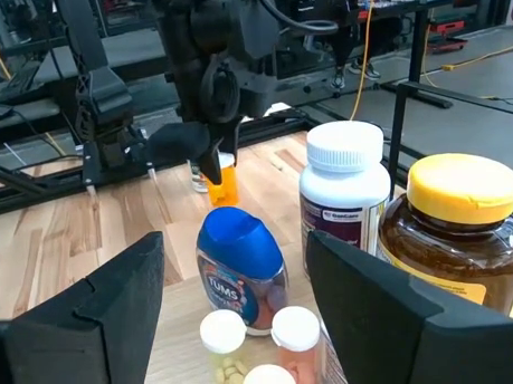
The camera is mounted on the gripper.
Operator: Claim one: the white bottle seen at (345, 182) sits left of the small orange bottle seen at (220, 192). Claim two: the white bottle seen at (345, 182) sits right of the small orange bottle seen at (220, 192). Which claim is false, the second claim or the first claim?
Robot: the first claim
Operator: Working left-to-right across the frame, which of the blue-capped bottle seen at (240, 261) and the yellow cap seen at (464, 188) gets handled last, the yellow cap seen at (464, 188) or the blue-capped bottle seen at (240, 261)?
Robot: the yellow cap
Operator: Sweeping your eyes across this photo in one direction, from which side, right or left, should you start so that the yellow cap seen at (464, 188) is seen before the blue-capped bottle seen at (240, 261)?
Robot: right
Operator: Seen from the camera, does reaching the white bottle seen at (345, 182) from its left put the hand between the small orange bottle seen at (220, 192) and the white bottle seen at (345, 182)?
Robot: yes
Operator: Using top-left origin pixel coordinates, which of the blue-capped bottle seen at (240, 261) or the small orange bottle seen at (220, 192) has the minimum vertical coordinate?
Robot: the small orange bottle
